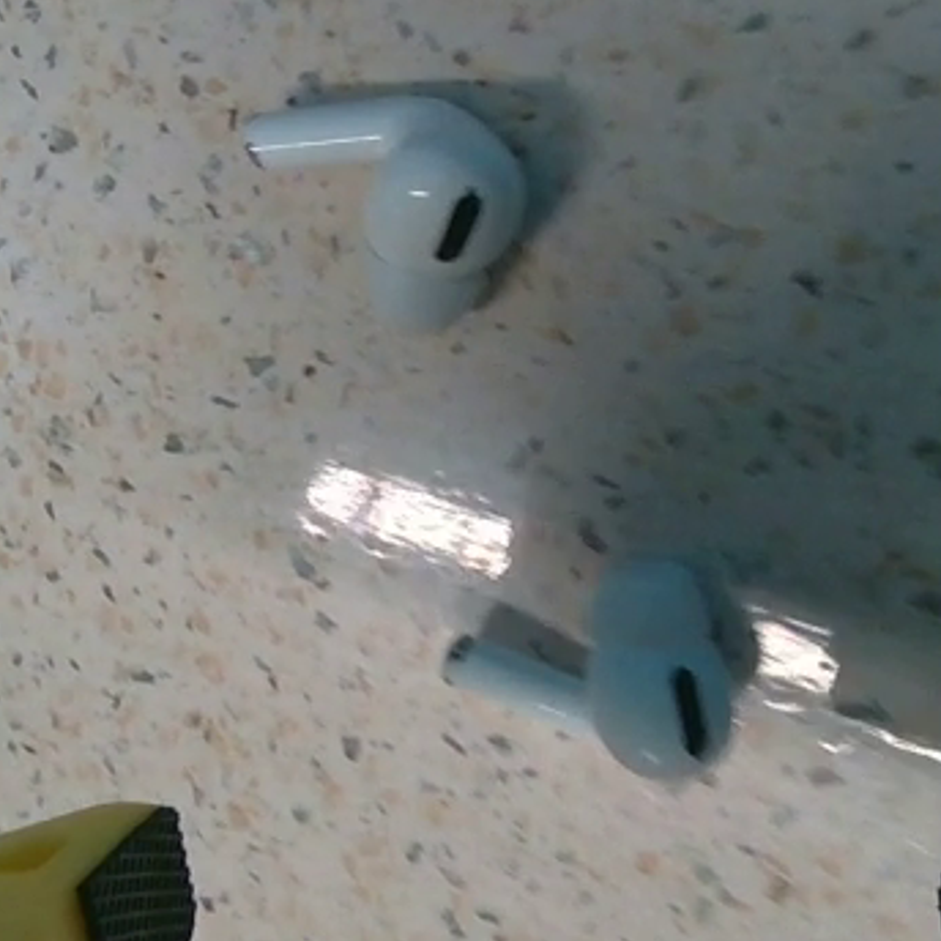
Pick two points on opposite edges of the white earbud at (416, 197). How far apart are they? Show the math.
Physical span ~ 2.4 cm
Opposite edges: (340, 104), (487, 284)
Span in the image = sqrt((487 - 340)**2 + (284 - 104)**2) = 232 px
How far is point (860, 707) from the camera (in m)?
0.113
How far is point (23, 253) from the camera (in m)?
0.138
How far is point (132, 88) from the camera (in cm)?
12.6
